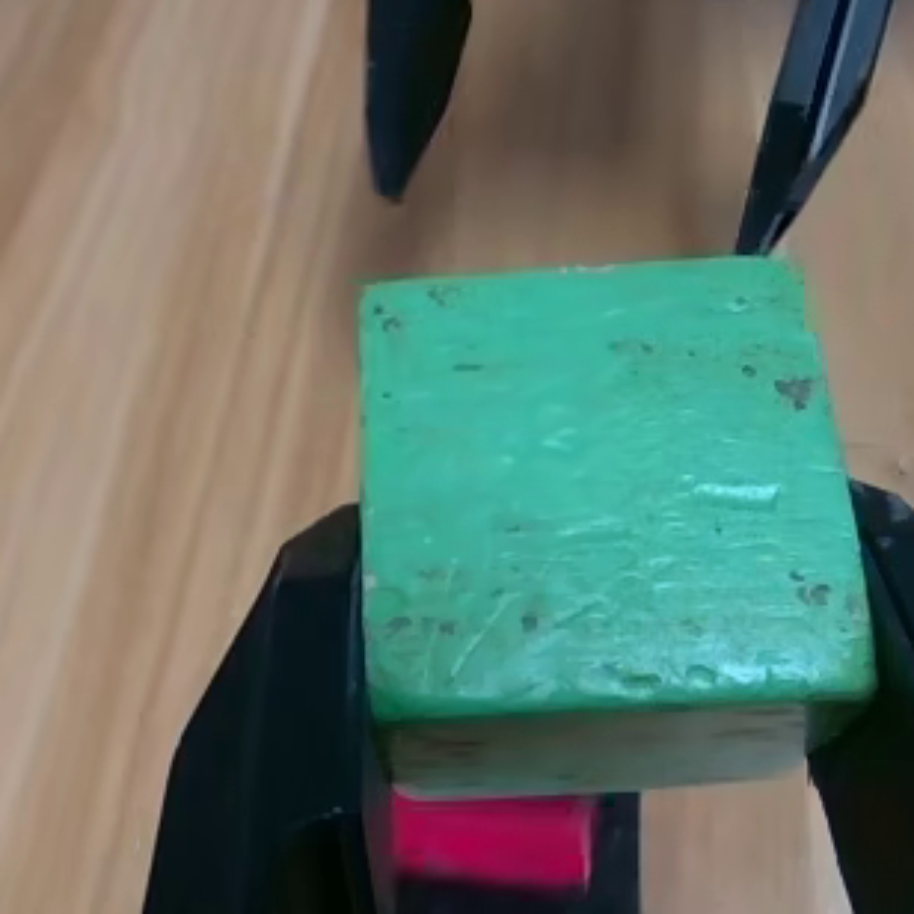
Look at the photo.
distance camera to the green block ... 4 inches
